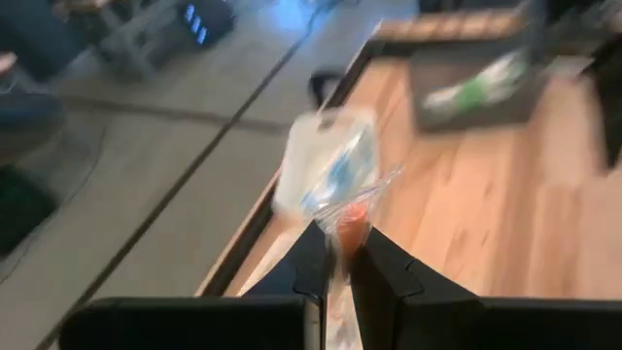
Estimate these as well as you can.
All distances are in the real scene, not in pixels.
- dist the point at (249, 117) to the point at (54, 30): 2.742 m.
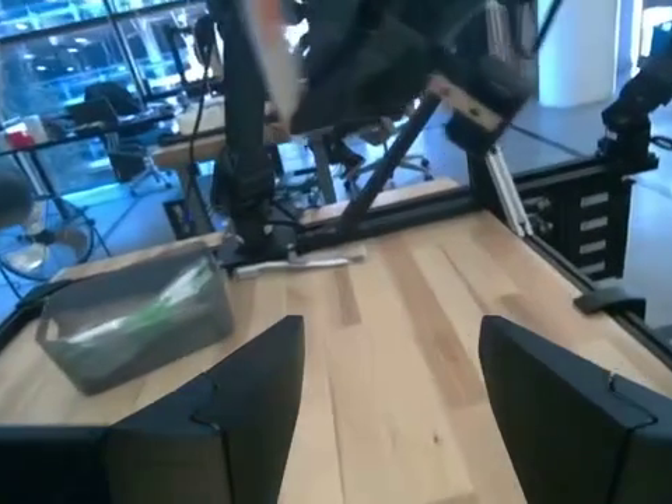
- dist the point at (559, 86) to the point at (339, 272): 4.260 m.
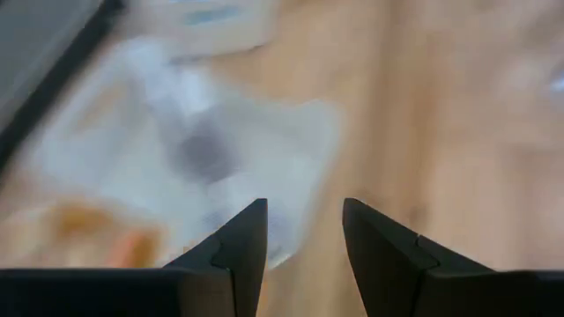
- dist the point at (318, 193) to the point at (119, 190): 0.188 m.
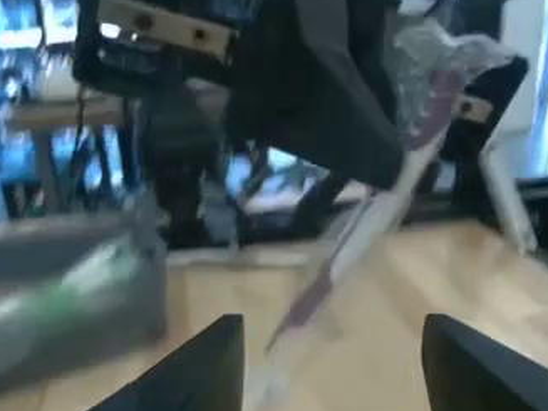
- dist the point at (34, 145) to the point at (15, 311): 1.569 m.
